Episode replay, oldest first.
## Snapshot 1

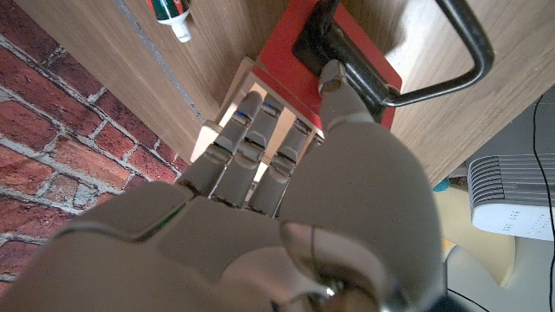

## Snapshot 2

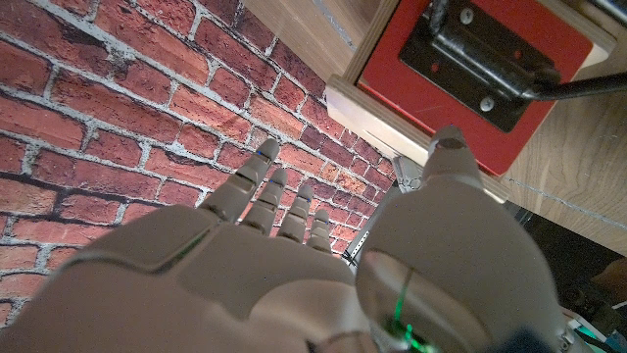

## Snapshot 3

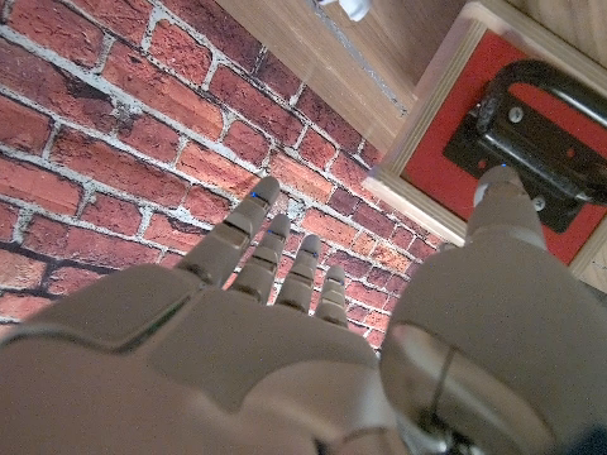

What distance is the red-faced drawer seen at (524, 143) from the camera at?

14.1 centimetres

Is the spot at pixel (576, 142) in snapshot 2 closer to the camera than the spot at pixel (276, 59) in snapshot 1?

no

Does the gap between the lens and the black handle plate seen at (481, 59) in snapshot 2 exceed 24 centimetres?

no

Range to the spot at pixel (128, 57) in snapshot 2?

40.3 centimetres

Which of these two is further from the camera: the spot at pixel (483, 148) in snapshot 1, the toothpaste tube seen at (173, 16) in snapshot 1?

the spot at pixel (483, 148) in snapshot 1

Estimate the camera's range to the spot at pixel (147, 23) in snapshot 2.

39.6 centimetres

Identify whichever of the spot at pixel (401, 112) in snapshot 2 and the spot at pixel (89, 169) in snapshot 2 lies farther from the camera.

the spot at pixel (89, 169) in snapshot 2

